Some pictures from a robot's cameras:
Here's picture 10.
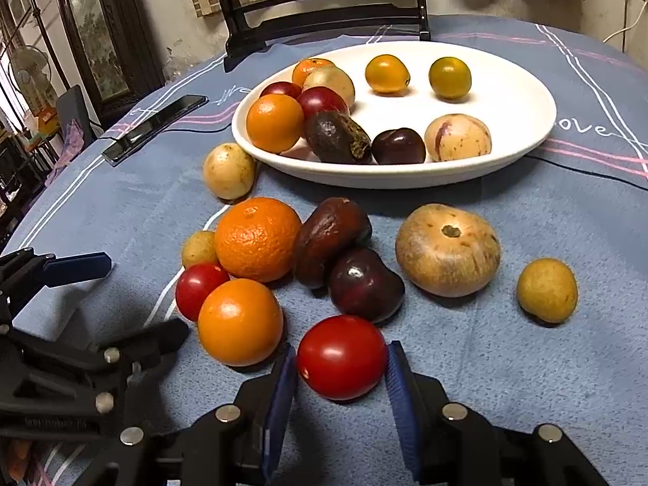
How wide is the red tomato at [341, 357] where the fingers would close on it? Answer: Close to 3.1 centimetres.
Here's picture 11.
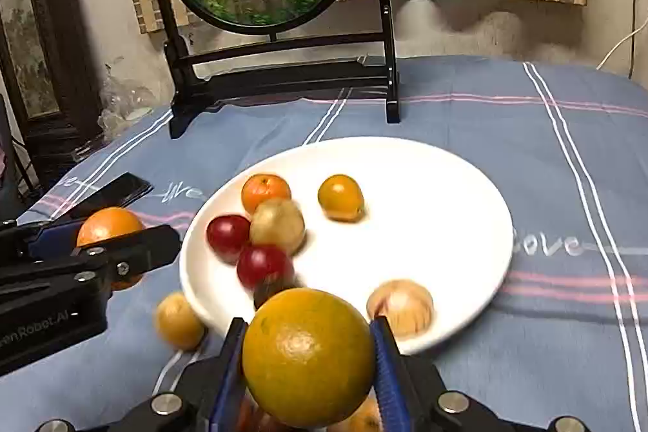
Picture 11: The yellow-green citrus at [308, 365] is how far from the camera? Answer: About 9.0 centimetres from the camera.
